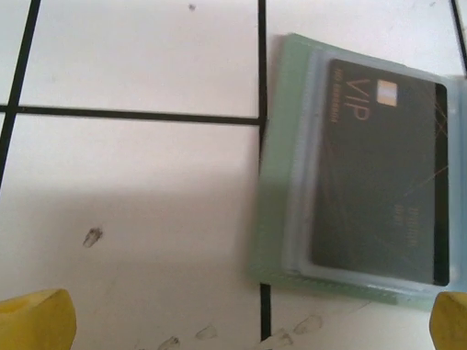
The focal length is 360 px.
In this image, the black credit card at pixel column 381, row 220 sits on the gripper's right.
Along where the gripper points, the separation between its tips and the black credit card at pixel column 381, row 220 is 0.05 m.
